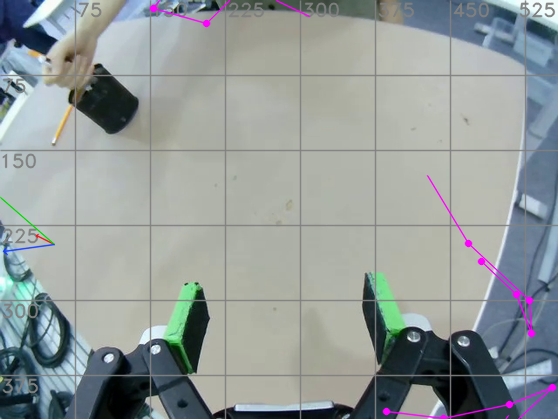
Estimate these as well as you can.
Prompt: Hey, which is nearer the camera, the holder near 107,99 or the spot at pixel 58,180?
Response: holder near 107,99

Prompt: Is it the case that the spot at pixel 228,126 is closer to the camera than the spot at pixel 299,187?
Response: no

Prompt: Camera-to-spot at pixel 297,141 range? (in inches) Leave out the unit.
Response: 14.2

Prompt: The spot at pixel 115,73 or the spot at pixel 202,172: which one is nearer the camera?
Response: spot at pixel 202,172

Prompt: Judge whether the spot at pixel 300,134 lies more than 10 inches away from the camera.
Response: yes

